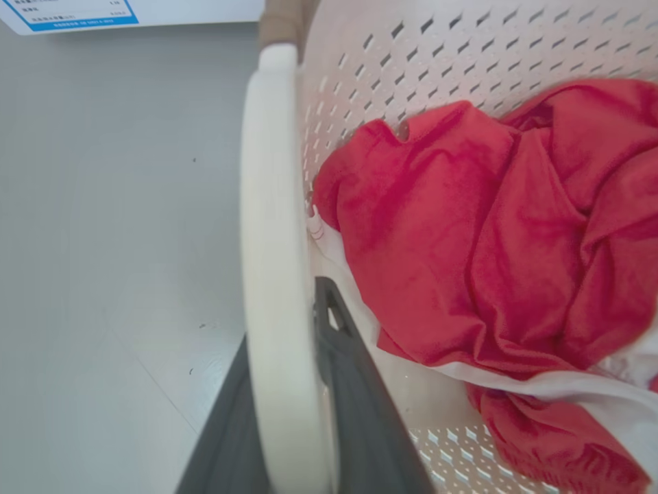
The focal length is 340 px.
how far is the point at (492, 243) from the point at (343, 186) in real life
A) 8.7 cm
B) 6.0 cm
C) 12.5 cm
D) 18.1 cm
A
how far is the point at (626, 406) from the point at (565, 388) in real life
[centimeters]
2.1 cm
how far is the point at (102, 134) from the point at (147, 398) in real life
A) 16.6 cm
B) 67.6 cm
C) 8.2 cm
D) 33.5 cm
A
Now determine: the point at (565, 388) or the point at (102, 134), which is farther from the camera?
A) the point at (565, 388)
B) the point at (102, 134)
B
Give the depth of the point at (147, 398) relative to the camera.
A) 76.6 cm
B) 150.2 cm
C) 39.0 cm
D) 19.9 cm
D
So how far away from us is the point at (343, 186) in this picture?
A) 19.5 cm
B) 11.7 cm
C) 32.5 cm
A
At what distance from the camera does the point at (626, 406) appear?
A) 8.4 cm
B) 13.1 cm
B
